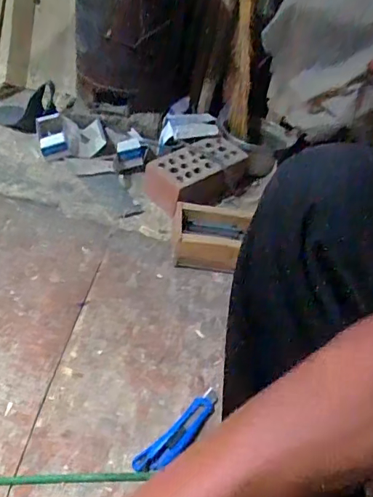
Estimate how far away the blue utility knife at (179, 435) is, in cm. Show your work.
Opposite edges: (135, 471), (216, 394)
Actual span across the line of sight ≈ 16.6 cm
Span in pixels = sqrt((216 - 135)^2 + (471 - 394)^2) = 112 px
Focal length ≈ 470 px
Distance from the camera = focal length * actual span / span in pixels = 470 * 16.6 / 112 = 69.7 cm
